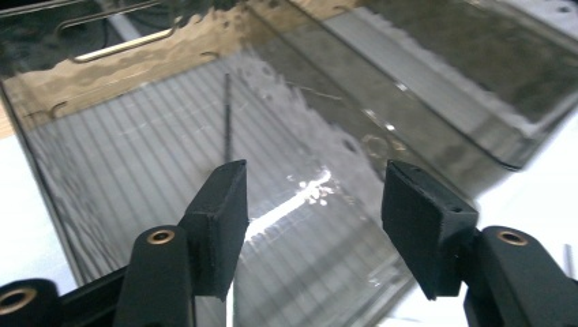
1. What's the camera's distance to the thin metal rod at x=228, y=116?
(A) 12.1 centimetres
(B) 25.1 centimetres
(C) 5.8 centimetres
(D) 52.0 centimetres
B
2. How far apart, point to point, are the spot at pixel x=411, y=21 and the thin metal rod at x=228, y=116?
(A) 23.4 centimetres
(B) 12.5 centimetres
A
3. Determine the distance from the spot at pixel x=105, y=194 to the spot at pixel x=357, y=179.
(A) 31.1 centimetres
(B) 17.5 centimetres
B
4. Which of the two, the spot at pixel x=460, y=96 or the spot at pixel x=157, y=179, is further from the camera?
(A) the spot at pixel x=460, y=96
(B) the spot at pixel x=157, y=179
A
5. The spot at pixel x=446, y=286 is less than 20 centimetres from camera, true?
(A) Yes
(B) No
A
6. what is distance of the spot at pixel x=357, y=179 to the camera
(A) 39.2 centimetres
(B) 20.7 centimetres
B
